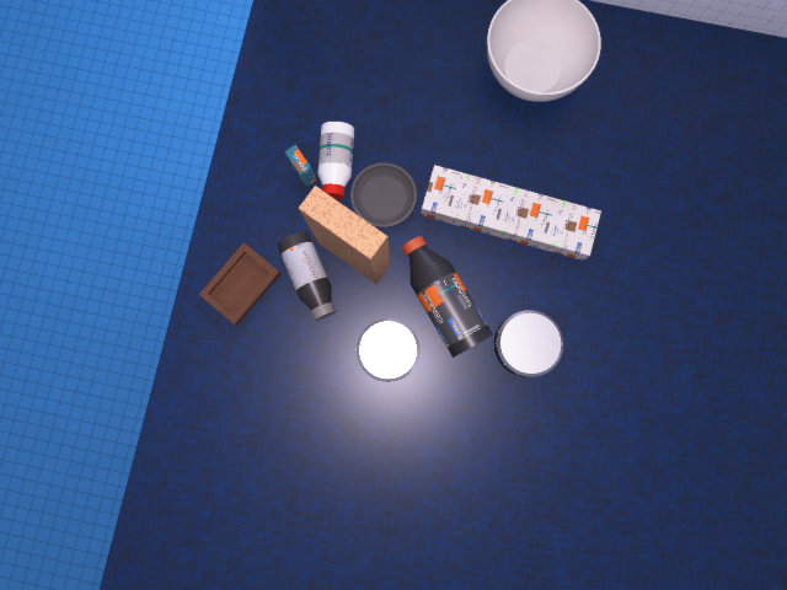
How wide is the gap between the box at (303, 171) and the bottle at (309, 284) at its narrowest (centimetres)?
7.0 centimetres
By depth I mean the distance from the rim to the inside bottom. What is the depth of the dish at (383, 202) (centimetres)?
1.3 centimetres
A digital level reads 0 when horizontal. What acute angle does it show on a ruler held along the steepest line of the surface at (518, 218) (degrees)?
0°
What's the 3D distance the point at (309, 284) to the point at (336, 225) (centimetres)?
15.0 centimetres
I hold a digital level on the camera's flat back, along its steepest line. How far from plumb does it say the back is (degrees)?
82°
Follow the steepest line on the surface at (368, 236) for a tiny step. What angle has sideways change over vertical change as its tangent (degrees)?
90°
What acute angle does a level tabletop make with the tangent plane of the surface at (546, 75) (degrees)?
0°
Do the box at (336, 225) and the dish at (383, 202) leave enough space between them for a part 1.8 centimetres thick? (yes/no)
Yes
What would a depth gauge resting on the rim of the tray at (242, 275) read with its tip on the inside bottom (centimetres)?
0.8 centimetres
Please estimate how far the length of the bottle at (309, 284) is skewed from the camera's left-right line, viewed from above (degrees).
66°
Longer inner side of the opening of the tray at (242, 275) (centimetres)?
7.4 centimetres
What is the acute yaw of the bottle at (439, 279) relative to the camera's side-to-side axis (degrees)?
60°
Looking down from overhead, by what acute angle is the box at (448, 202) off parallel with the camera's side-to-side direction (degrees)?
16°
